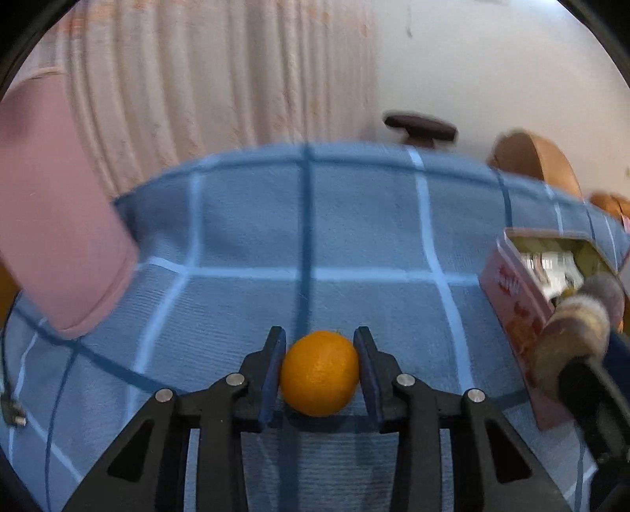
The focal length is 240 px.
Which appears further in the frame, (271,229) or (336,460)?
(271,229)

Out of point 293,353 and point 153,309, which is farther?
point 153,309

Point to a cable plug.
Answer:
(14, 410)

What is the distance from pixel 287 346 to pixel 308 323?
2.1 cm

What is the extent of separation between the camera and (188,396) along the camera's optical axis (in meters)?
0.07

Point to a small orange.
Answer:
[319,374]

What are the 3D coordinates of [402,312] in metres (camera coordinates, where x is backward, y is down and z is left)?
(-0.156, 0.028, -0.058)

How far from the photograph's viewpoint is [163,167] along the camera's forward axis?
69.1cm

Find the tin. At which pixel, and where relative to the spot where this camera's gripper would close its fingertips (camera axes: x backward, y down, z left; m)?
[516,303], offset (0.005, -0.012, -0.140)

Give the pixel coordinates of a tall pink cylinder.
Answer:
[51,205]

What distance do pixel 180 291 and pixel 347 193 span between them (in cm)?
16.1

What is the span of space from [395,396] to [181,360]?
0.423ft

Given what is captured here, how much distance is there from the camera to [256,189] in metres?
0.20

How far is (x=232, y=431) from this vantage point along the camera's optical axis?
0.06 metres

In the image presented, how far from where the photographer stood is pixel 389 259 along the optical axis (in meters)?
0.19

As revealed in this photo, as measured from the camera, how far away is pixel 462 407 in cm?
6.3

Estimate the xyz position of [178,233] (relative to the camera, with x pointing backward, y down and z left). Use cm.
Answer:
(-20.8, -3.7, 13.6)

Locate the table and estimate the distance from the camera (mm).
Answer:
[354, 220], 197 mm

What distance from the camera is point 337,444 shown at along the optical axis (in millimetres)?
101

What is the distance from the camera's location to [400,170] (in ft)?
0.65

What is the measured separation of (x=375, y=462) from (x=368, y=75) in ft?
7.80

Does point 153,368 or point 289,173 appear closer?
point 153,368
